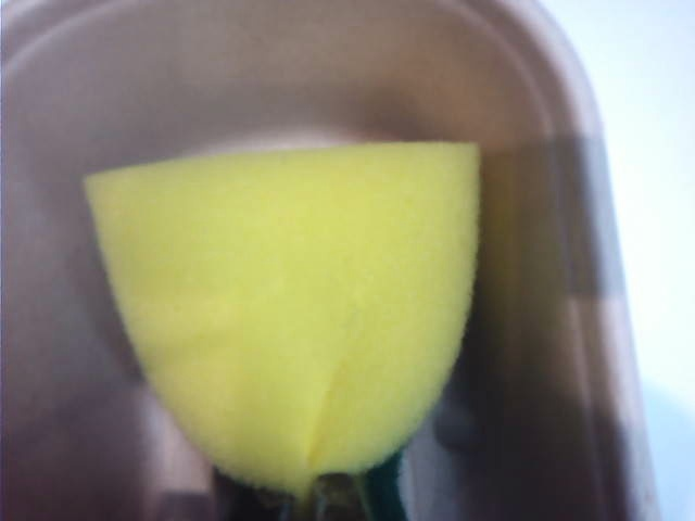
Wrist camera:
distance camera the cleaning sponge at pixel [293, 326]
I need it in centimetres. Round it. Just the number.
8
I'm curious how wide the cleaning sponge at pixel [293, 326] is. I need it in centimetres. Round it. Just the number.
6
